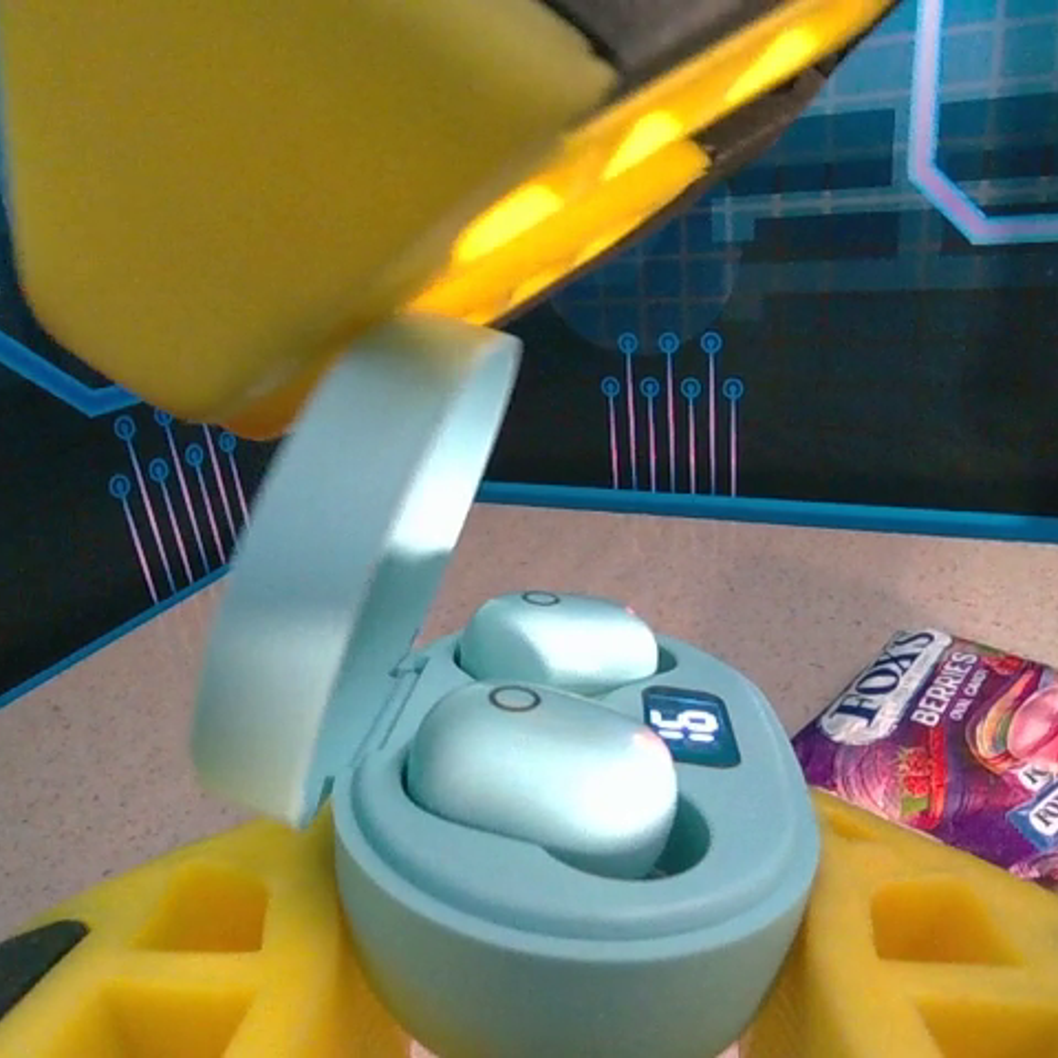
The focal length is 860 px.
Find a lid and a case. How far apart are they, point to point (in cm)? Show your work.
Lid: pixel (355, 574), depth ≈ 5.2 cm
Case: pixel (587, 915), depth ≈ 5.3 cm
Gap across the image ≈ 2.5 cm
Depth gap = 5.3 - 5.2 = 0.1 cm
Distance = √(gap across the image² + depth gap²) = √(2.5² + 0.1²) = 2.5 cm
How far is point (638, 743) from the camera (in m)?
0.064
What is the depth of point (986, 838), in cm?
32.4
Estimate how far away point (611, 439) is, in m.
0.788
